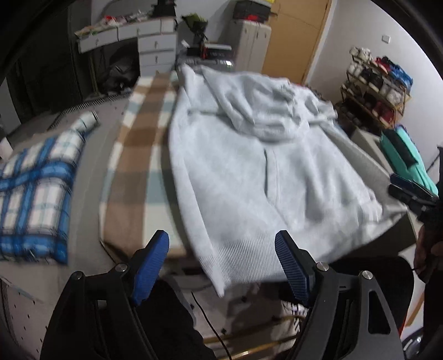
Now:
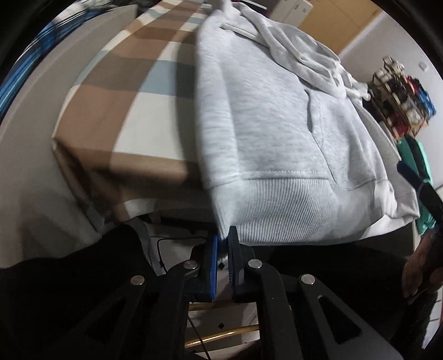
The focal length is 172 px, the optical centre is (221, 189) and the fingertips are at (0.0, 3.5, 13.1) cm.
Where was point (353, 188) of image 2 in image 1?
[312, 225]
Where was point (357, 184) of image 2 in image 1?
[316, 220]
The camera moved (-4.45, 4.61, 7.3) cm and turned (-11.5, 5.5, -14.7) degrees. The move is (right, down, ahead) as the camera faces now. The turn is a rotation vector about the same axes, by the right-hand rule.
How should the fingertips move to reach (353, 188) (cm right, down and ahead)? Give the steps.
Match in image 1: (312, 225)
Lens distortion: too large to triangulate
Depth by eye ~ 13.6 cm
Right of the camera ~ 13.4 cm
Down from the camera ~ -0.1 cm
Offset = (right, down, depth) - fingertips = (13.4, -0.1, 13.6) - (0.0, 3.5, 13.1) = (13.4, -3.6, 0.5) cm
Between the fingers? no
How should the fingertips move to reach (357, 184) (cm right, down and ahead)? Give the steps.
Match in image 1: (316, 220)
Lens distortion: too large to triangulate
Depth by eye ~ 13.6 cm
Right of the camera ~ 14.0 cm
Down from the camera ~ -0.5 cm
Offset = (right, down, depth) - fingertips = (14.0, -0.5, 13.6) - (0.0, 3.5, 13.1) = (14.0, -4.0, 0.5) cm
Between the fingers? no
